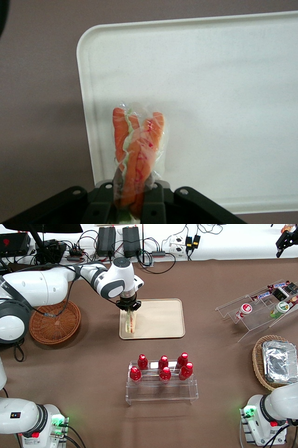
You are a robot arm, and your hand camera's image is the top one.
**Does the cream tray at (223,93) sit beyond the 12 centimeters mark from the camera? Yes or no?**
yes

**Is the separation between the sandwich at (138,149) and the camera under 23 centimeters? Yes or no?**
yes

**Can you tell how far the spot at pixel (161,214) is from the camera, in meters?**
0.085 meters

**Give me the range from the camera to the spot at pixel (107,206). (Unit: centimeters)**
9.1 centimeters

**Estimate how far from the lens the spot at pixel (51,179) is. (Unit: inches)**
10.5 inches

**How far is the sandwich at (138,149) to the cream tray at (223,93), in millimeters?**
154 millimeters

